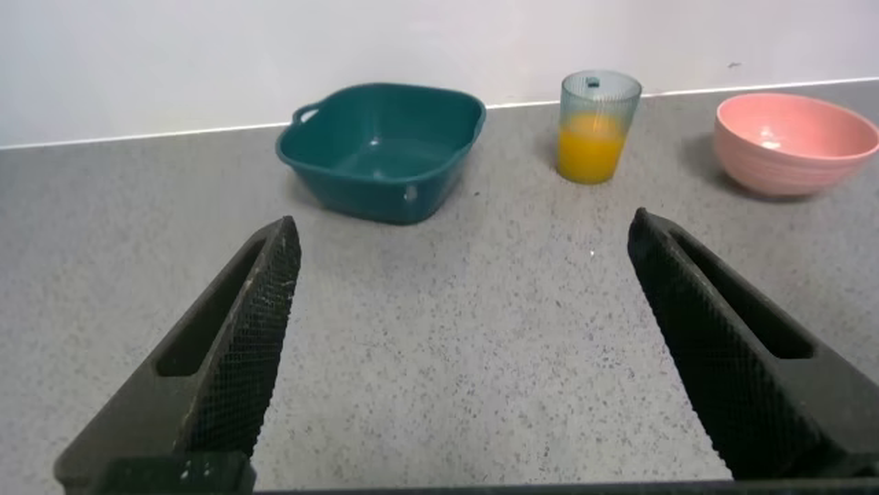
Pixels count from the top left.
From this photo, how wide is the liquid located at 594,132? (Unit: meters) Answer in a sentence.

The real width of the liquid located at 594,132 is roughly 0.068 m.

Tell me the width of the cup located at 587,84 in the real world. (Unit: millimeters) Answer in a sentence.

Measured across, the cup located at 587,84 comes to 71 mm.

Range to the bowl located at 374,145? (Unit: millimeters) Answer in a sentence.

Measured from the camera, the bowl located at 374,145 is 601 mm away.

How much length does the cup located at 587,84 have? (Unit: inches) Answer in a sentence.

Tip to tip, the cup located at 587,84 measures about 5.1 in.

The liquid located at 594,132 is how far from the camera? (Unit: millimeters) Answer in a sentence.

From where the picture was taken, the liquid located at 594,132 is about 480 mm away.

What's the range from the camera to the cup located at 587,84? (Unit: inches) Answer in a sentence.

In camera coordinates, the cup located at 587,84 has a depth of 20.2 in.

